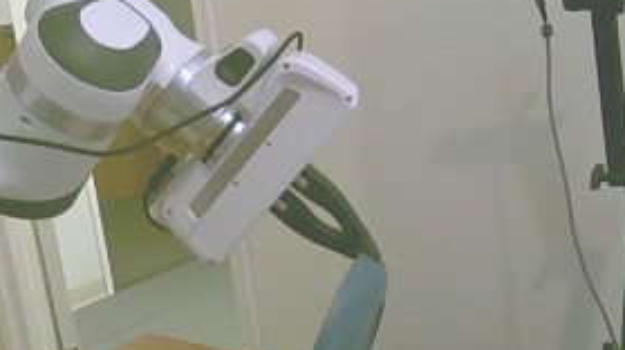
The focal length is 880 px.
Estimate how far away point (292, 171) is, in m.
0.728
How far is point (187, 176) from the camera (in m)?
0.745
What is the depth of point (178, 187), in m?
0.750
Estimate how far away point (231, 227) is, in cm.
75.3
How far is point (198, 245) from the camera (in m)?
0.765
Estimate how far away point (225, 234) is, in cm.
75.7
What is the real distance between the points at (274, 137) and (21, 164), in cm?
20.1
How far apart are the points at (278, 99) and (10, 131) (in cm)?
21.0
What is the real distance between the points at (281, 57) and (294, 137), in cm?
6.7
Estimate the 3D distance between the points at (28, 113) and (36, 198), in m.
0.075
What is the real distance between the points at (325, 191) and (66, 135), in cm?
21.9
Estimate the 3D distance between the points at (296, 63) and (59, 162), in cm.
19.8
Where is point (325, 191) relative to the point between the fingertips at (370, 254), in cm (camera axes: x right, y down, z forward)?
-4.0, -5.3, -2.3
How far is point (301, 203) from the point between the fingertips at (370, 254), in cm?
7.5
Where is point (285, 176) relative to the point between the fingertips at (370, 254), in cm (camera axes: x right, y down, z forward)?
-7.3, -6.6, -2.8
